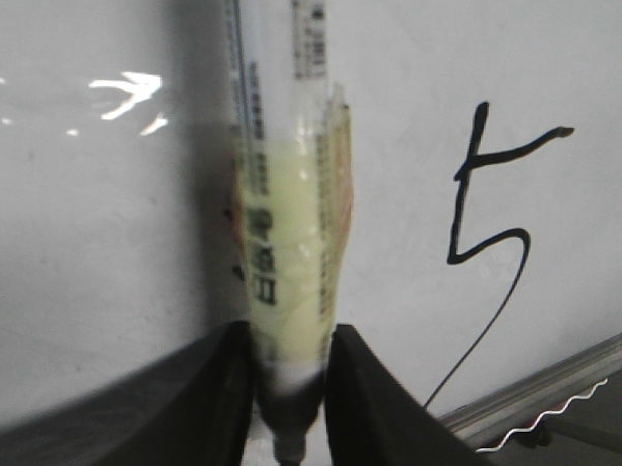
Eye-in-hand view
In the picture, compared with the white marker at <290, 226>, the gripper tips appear lower.
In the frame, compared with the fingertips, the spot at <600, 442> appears lower.
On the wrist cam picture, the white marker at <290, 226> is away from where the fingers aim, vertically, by 44 mm up.
